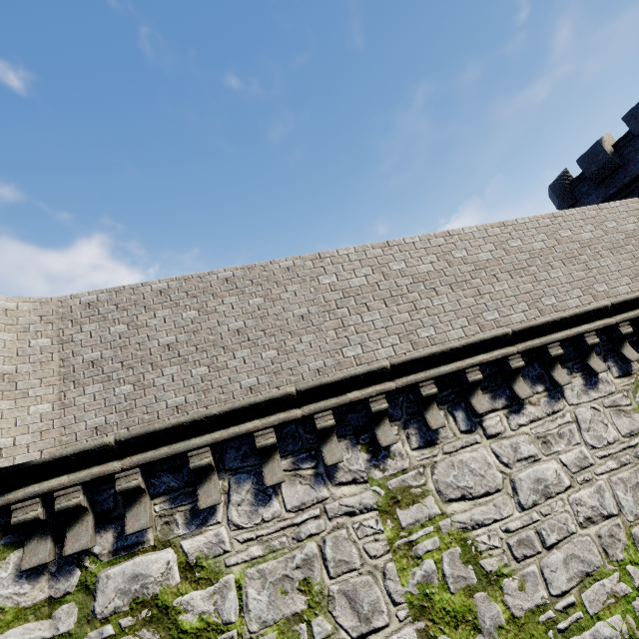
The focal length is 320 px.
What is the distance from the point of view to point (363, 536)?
509 cm

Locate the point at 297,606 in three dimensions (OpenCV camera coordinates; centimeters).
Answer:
(-33, 417, 464)

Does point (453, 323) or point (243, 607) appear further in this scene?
point (453, 323)

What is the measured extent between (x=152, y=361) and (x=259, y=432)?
2.06 m

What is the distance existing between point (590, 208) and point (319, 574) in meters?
10.1

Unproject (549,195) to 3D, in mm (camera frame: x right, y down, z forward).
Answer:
(14744, -7964, 20469)

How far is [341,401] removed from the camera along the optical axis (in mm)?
5426

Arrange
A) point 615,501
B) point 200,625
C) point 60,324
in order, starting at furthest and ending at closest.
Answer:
point 615,501 > point 60,324 > point 200,625

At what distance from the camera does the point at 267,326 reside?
5.64 metres

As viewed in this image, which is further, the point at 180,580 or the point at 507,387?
the point at 507,387

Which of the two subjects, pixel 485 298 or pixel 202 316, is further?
pixel 485 298

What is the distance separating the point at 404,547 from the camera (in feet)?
16.8

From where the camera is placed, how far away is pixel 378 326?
5.96 m

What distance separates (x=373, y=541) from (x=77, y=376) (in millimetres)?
5288

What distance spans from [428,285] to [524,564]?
5046mm

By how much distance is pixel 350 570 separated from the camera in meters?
4.90

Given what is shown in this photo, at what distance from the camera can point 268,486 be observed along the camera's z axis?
4.98 metres

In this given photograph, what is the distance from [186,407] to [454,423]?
476 centimetres

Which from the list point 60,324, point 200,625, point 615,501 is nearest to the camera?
point 200,625

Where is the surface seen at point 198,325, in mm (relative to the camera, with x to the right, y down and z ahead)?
(-2073, 111, 5461)

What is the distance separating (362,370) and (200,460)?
2927mm

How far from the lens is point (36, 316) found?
504 cm

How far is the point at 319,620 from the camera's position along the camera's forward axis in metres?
4.61
